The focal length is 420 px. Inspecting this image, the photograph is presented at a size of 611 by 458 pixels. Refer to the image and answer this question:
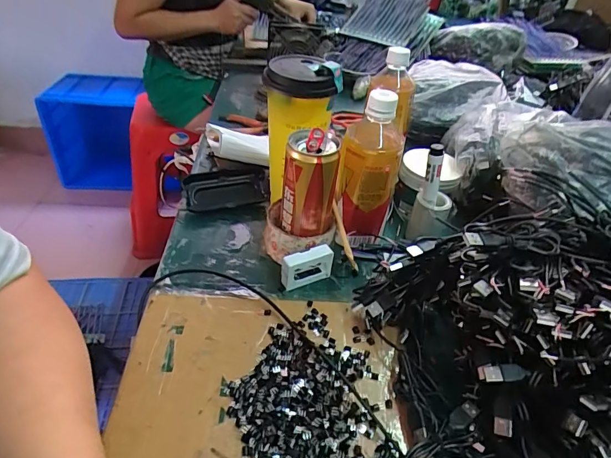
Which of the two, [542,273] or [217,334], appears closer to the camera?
[542,273]

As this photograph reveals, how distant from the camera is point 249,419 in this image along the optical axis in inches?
13.40

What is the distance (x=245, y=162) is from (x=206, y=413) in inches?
14.20

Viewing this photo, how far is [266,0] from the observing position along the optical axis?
43.27 inches

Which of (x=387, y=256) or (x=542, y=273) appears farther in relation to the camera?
(x=387, y=256)

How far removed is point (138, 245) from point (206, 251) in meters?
1.131

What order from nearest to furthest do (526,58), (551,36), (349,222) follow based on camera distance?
(349,222) < (526,58) < (551,36)

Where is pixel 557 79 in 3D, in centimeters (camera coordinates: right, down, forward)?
(57.4, -34.0, 95.6)

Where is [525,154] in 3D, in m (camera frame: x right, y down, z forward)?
(0.261, -0.089, 0.497)

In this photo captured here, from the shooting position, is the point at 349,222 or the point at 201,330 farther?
the point at 349,222

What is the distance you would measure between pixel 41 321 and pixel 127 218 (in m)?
1.312

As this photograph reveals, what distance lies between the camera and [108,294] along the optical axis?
1004mm

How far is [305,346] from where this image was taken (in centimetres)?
40.1

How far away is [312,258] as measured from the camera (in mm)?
452

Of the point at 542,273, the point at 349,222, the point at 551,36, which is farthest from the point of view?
the point at 551,36

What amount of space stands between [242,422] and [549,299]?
25.3 centimetres

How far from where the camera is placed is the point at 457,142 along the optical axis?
0.592m

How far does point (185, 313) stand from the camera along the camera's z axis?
0.422 meters

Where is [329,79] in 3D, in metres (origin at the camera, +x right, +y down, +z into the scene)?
(0.026, -0.158, 0.444)

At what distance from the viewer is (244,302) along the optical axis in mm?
440

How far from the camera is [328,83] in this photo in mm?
443

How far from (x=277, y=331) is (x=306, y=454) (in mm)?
121

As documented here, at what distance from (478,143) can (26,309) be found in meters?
0.526
